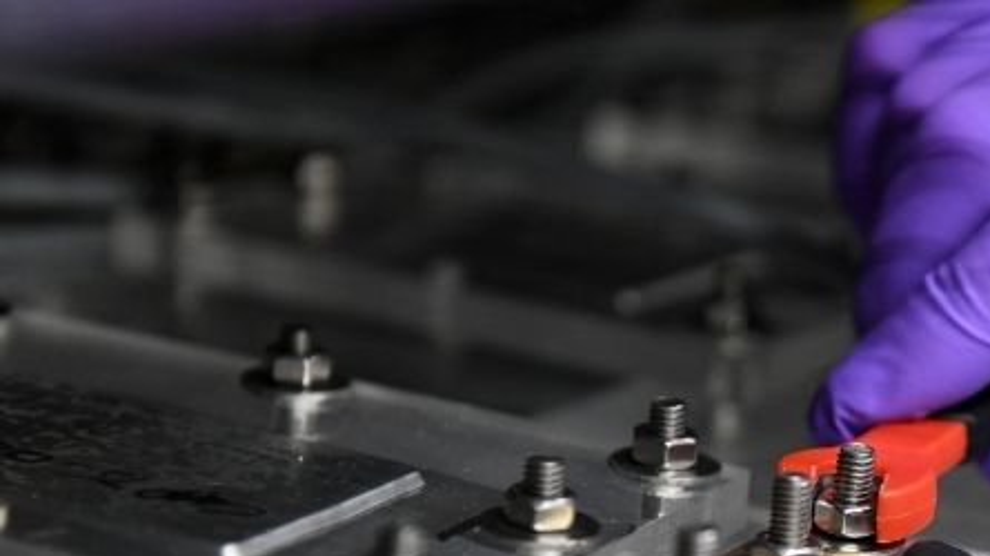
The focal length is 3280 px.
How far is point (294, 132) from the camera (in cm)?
87.0
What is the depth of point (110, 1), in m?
0.852
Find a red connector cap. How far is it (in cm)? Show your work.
Position in the image: (897, 470)
Opposite edges: (779, 472), (964, 461)
Span in pixels = √((964 − 779)² + (472 − 461)²) = 185 px
Physical span ≈ 3.5 cm
Depth = focal length × physical span / span in pixels = 3280 × 3.5 / 185 = 62.1 cm
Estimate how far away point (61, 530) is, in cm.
52.4
